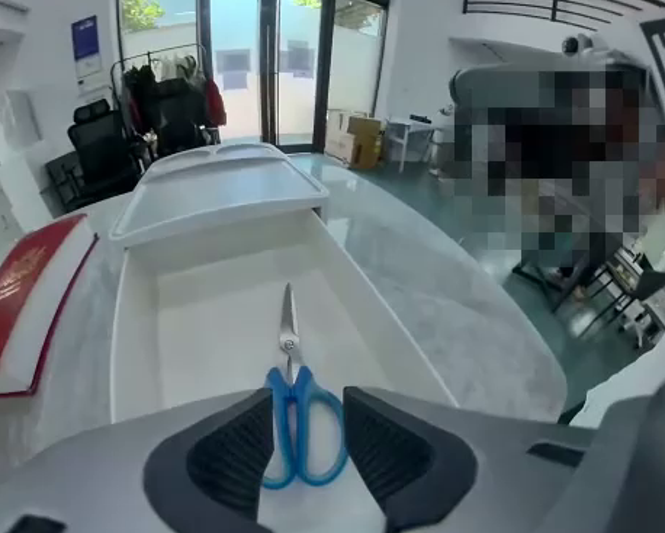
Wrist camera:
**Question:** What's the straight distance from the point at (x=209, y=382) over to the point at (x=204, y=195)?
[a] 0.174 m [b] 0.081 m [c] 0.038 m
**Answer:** [a] 0.174 m

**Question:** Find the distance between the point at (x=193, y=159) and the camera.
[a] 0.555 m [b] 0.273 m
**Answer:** [b] 0.273 m

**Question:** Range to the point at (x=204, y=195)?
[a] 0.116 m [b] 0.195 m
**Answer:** [b] 0.195 m

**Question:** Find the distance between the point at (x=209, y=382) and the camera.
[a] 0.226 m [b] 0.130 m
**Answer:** [b] 0.130 m

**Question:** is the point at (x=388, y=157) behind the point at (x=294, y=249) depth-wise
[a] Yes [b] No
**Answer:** [a] Yes

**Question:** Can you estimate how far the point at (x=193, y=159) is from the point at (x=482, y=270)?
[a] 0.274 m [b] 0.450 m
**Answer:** [b] 0.450 m

